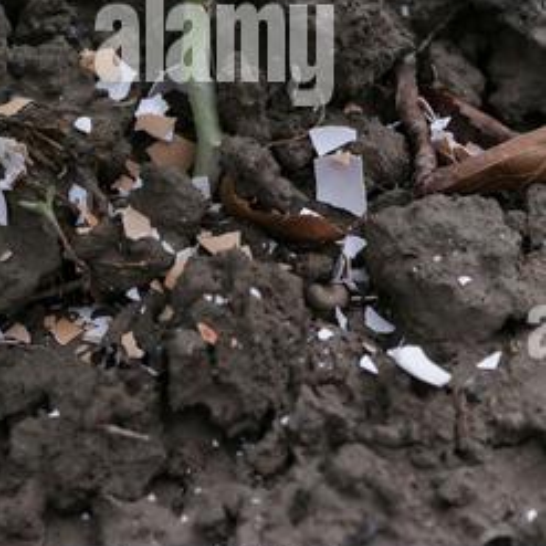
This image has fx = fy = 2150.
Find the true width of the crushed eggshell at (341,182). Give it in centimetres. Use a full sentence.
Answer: The crushed eggshell at (341,182) is approximately 2.1 cm in width.
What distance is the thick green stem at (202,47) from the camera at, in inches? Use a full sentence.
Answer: The thick green stem at (202,47) is at a depth of 32.2 in.
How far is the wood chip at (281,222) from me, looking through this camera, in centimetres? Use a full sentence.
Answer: The wood chip at (281,222) is at a depth of 81.2 cm.
